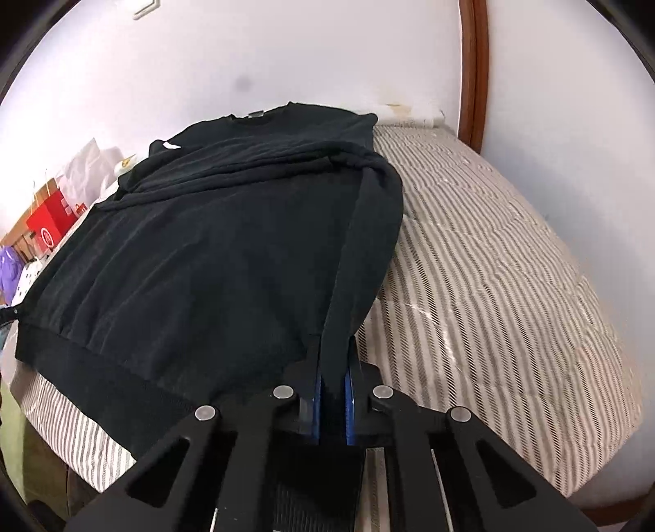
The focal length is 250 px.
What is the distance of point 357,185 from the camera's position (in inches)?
10.10

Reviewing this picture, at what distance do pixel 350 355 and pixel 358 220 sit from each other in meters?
0.116

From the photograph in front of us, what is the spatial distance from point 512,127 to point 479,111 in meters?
0.138

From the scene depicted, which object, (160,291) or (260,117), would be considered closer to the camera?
(160,291)

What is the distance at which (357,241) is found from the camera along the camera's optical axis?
6.83 inches

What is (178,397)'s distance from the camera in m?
0.124

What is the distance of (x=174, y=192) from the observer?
0.295 m

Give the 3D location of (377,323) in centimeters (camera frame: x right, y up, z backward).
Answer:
(3.2, -2.8, -16.3)

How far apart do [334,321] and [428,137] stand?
50.1cm

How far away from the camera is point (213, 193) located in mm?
276

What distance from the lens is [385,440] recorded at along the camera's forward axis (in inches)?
2.53

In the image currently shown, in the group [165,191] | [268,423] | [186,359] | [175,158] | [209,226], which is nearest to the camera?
[268,423]

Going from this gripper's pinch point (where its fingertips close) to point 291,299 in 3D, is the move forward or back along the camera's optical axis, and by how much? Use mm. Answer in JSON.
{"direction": "forward", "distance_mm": 35}

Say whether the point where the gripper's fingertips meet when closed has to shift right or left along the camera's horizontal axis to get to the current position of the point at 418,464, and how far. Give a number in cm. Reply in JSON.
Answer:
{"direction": "right", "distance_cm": 2.1}

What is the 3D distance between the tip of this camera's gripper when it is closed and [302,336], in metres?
0.025

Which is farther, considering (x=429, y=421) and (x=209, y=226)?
(x=209, y=226)

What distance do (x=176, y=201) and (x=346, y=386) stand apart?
317 mm

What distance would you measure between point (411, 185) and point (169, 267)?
28.4cm

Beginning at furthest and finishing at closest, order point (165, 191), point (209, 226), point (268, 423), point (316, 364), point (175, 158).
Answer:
point (175, 158), point (165, 191), point (209, 226), point (316, 364), point (268, 423)

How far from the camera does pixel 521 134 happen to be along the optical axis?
1.106 feet

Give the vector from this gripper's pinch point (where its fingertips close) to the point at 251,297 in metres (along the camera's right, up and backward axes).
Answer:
(-0.055, 0.025, -0.036)

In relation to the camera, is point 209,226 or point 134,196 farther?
point 134,196

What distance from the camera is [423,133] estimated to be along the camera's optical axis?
468 millimetres

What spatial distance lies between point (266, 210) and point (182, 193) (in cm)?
16.7

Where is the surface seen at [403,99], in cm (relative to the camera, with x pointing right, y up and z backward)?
(18.9, 46.5, -50.1)

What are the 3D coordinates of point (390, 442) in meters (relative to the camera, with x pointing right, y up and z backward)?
(0.018, -0.047, -0.062)

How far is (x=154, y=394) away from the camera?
124 mm
